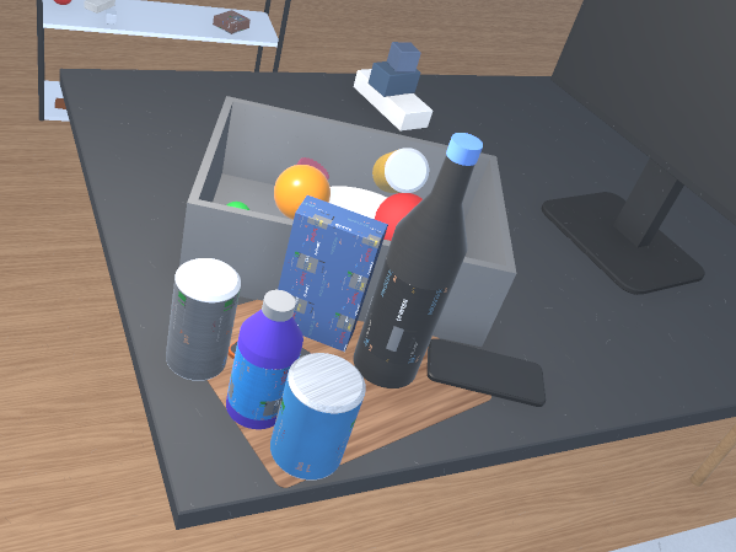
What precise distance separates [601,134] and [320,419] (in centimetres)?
103.2

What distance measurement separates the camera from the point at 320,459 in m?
0.769

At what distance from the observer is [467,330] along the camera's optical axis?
993 millimetres

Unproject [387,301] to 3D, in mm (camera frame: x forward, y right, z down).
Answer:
(849, 20, 27)

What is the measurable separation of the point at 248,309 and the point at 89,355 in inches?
35.59

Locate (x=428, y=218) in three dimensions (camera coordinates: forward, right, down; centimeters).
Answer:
(79.3, 5.8, -5.6)

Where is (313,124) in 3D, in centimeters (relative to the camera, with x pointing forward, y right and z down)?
(110.4, -7.4, -20.6)

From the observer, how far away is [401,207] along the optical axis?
101.8cm

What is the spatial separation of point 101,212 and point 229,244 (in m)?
0.219

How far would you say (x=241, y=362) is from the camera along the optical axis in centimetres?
77.8

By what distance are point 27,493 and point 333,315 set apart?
86.2 centimetres

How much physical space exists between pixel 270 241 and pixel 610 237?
58.6 cm

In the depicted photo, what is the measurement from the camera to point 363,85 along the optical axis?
4.739ft

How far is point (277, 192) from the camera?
100.2cm

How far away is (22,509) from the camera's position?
55.73 inches

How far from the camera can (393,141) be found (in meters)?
1.117

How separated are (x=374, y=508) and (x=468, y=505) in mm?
204

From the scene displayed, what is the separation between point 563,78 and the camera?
1315 mm
